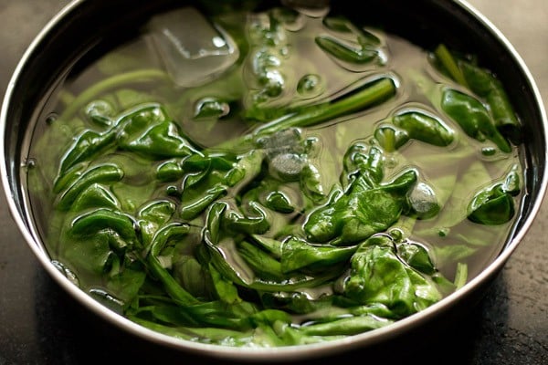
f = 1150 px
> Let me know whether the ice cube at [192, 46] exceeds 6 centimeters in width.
No.
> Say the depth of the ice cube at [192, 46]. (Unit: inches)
The depth is 21.2 inches.
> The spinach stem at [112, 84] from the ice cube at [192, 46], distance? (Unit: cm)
That's roughly 4.2 centimeters.
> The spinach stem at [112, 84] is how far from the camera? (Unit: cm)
About 52.5 centimeters.
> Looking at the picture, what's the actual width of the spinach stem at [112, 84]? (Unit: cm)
It's about 0.5 centimeters across.
